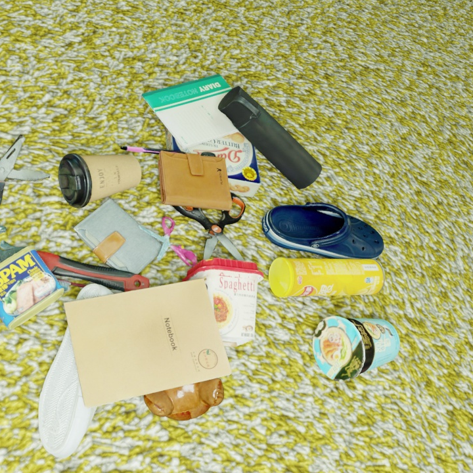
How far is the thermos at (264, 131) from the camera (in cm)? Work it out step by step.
Opposite edges: (225, 94), (313, 182)
Actual size across the view ≈ 24.4 cm
Size in the image = √((313 − 225)² + (182 − 94)²) = 124 px
Focal length ≈ 600 px
Depth = focal length × actual size / size in the image = 600 × 24.4 / 124 = 118.1 cm
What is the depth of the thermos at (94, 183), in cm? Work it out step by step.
Opposite edges: (58, 180), (140, 180)
Actual size across the view ≈ 14.1 cm
Size in the image = 140 − 58 = 82 px
Depth = focal length × actual size / size in the image = 600 × 14.1 / 82 = 103.2 cm
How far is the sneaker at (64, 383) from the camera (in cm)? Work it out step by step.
Opposite edges: (86, 285), (60, 458)
Actual size across the view ≈ 25.0 cm
Size in the image = √((86 − 60)² + (458 − 285)²) = 175 px
Depth = focal length × actual size / size in the image = 600 × 25.0 / 175 = 85.7 cm
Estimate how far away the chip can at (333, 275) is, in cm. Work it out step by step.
Opposite edges: (268, 277), (384, 277)
Actual size across the view ≈ 21.2 cm
Size in the image = 384 − 268 = 116 px
Depth = focal length × actual size / size in the image = 600 × 21.2 / 116 = 109.7 cm
